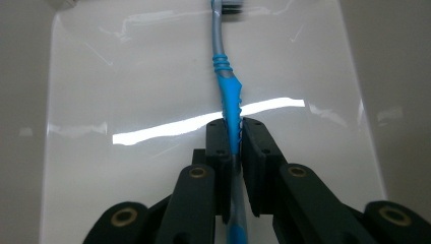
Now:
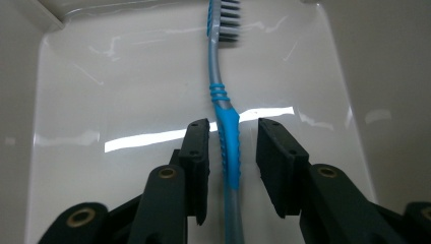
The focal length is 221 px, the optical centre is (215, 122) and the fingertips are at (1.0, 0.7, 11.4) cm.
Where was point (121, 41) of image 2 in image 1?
[132, 22]
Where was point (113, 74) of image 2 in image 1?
[123, 55]
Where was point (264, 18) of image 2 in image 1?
[271, 2]
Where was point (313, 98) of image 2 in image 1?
[323, 89]
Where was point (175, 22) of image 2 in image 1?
[182, 3]
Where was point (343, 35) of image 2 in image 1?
[353, 21]
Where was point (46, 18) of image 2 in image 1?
out of view
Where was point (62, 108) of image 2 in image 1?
[73, 94]
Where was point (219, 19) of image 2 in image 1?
out of view
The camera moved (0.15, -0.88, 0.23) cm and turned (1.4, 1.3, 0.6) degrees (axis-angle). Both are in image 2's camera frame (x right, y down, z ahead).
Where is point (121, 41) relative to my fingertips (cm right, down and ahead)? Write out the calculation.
In image 1: (132, 22)
Lens distortion: small
Corrected for the turn = (132, 22) rotated by (-1.4, -1.3, -0.6) degrees = (126, 28)
Shift in y = 28 - 41 = -13 px
Pixels from centre = 28 - 122 = -94 px
Depth = (focal length * move down - pixels from centre * move ahead) / shift = (221 * (-0.88) - (-94) * 0.23) / (-13) = (-194.48 - (-21.62)) / (-13) = -172.86 / (-13) = 13.3 cm
Right of the camera = (x - centre x) * depth / focal length = (121 - 215) * 13.3 / 221 = -5.7 cm
Down from the camera = (y - centre y) * depth / focal length = (41 - 122) * 13.3 / 221 = -4.9 cm
From the fingertips = (right, down, depth) - fingertips = (-5.7, -4.9, 13.3) - (1.0, 0.7, 11.4) = (-6.7, -5.6, 1.9) cm
Between the fingers? no
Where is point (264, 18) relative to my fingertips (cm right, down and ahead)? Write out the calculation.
In image 1: (271, 2)
Lens distortion: small
Corrected for the turn = (271, 2) rotated by (-1.4, -1.3, -0.6) degrees = (264, 9)
Shift in y = 9 - 18 = -9 px, too small to triangulate
Depth: about 12.9 cm
Right of the camera = (x - centre x) * depth / focal length = (264 - 215) * 12.9 / 221 = 2.9 cm
Down from the camera = (y - centre y) * depth / focal length = (18 - 122) * 12.9 / 221 = -6.1 cm
From the fingertips = (right, down, depth) - fingertips = (2.9, -6.1, 12.9) - (1.0, 0.7, 11.4) = (1.9, -6.8, 1.5) cm
Between the fingers? no
